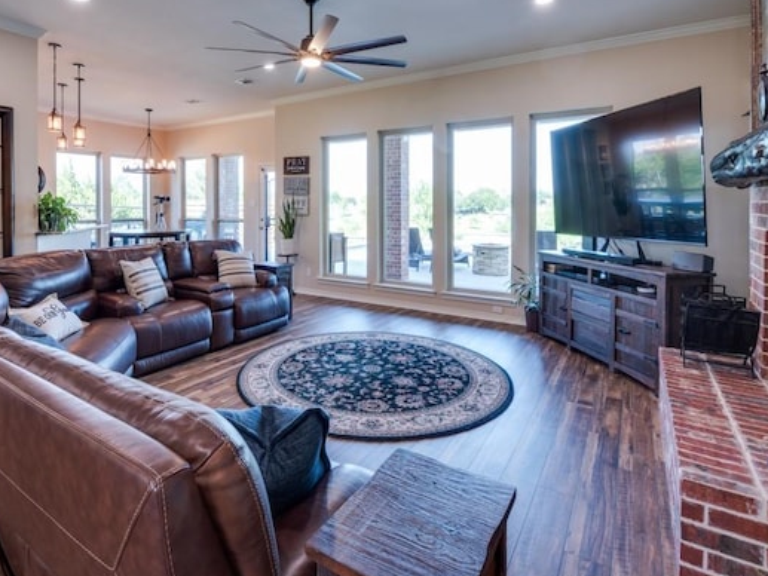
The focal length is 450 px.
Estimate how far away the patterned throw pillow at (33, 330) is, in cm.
226.8
